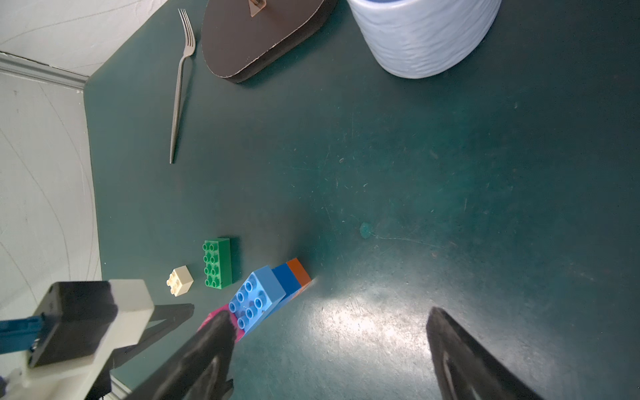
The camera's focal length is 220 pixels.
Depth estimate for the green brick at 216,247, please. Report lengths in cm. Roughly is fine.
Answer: Looks like 32 centimeters.
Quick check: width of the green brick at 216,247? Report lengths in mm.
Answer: Close to 39 millimeters.
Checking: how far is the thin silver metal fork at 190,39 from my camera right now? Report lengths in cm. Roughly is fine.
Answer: 37 centimeters.
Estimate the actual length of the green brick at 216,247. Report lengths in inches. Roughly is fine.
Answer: 3 inches, roughly.
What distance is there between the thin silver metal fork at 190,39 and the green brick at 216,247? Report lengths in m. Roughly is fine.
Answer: My estimate is 0.32 meters.
